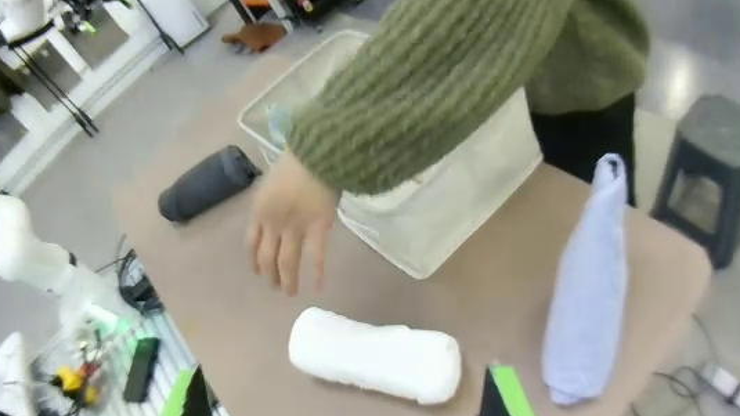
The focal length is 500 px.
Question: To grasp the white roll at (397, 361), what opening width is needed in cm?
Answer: 8 centimetres

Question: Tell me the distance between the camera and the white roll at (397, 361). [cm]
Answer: 56 centimetres

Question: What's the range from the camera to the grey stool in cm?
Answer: 106 centimetres

